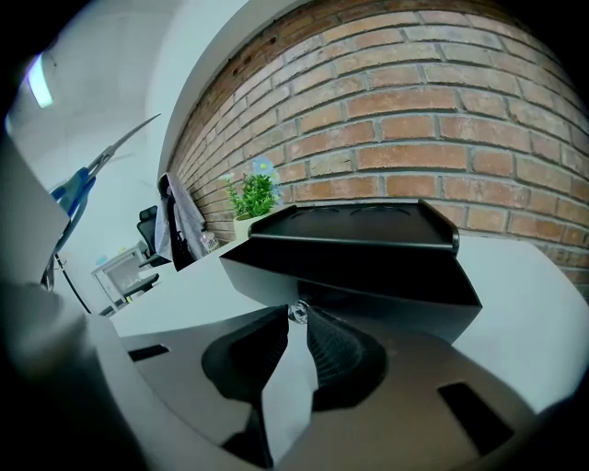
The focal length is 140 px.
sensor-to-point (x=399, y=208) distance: 176 millimetres
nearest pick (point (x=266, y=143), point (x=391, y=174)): point (x=391, y=174)
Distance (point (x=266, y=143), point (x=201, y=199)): 765 millimetres
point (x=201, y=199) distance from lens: 870 millimetres
